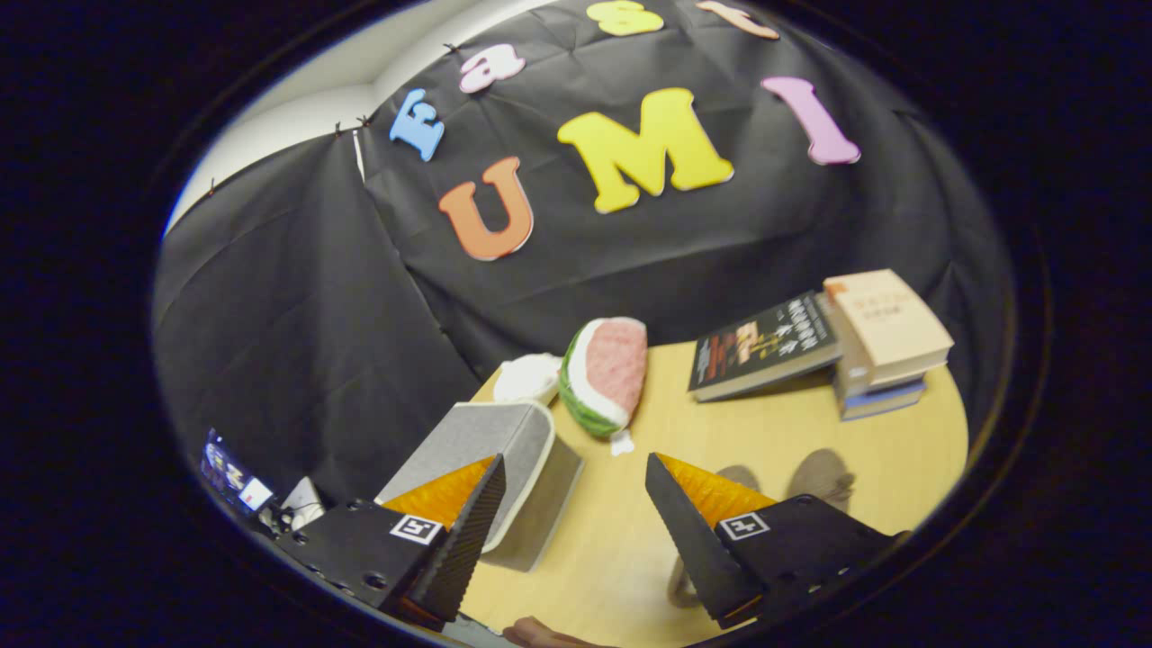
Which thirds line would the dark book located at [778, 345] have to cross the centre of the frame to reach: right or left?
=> left
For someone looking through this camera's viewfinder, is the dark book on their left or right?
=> right
